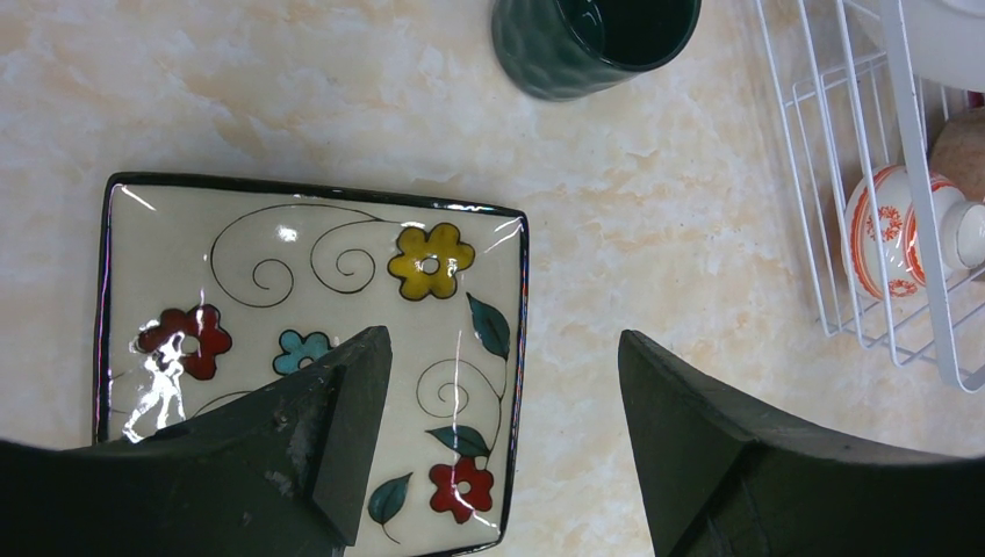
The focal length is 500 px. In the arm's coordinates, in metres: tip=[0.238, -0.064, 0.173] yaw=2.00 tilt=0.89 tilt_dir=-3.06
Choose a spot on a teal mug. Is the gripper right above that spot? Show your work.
Teal mug: at (576, 45)
Where the gripper would land: (400, 301)
Error right in the picture ≈ 0.068 m
Error up in the picture ≈ 0.124 m
Picture right, in the arm's axes = (cos(yaw), sin(yaw)) = (cos(2.00), sin(2.00)) = (-0.416, 0.909)
Picture up, in the arm's axes = (-sin(yaw), cos(yaw)) = (-0.909, -0.416)
Move = error right · picture right + error up · picture up = 0.068 · (-0.416, 0.909) + 0.124 · (-0.909, -0.416) = (-0.141, 0.010) m
Goal = tip + move = (0.238, -0.064) + (-0.141, 0.010) = (0.097, -0.054) m
Length of the move = √((-0.141)² + 0.010²) = 0.141 m
Lined up (within 0.02 m)? 0.141 ≥ 0.02, so no
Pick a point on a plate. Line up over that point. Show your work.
Plate: at (254, 267)
Where the gripper would land: (400, 301)
Error right in the picture ≈ -0.075 m
Error up in the picture ≈ 0.020 m
Picture right, in the arm's axes = (cos(yaw), sin(yaw)) = (cos(2.00), sin(2.00)) = (-0.416, 0.909)
Picture up, in the arm's axes = (-sin(yaw), cos(yaw)) = (-0.909, -0.416)
Move = error right · picture right + error up · picture up = -0.075 · (-0.416, 0.909) + 0.020 · (-0.909, -0.416) = (0.013, -0.076) m
Goal = tip + move = (0.238, -0.064) + (0.013, -0.076) = (0.251, -0.140) m
Length of the move = √(0.013² + (-0.076)²) = 0.077 m
Lined up already (within 0.02 m)? 0.077 ≥ 0.02, so no
